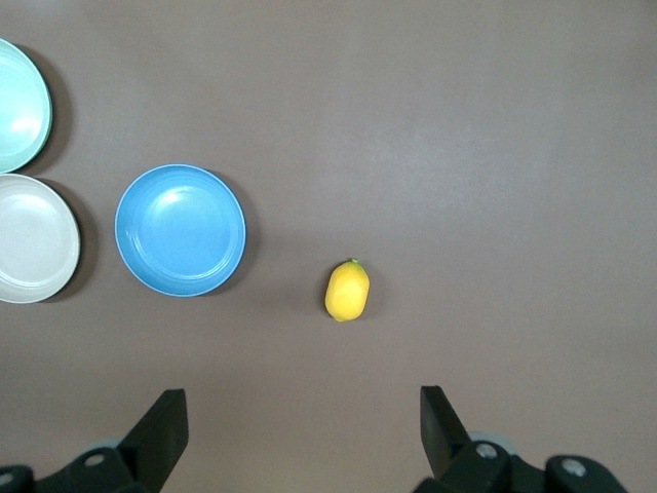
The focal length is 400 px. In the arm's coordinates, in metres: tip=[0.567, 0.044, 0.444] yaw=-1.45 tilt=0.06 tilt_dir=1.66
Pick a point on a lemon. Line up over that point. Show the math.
Lemon: pixel (347, 288)
Where the gripper would land: (339, 253)
Error right in the image ≈ 0.012 m
Error up in the image ≈ -0.041 m
Image right, in the arm's axes = (cos(yaw), sin(yaw)) = (cos(-1.45), sin(-1.45)) = (0.121, -0.993)
Image up, in the arm's axes = (-sin(yaw), cos(yaw)) = (0.993, 0.121)
Move = error right * image right + error up * image up = 0.012 * (0.121, -0.993) + (-0.041) * (0.993, 0.121) = (-0.039, -0.017) m
Target = tip + move = (0.567, 0.044) + (-0.039, -0.017) = (0.528, 0.027) m
Length of the move = sqrt((-0.039)^2 + (-0.017)^2) = 0.043 m
Already lined up (within 0.02 m)? 0.043 >= 0.02, so no
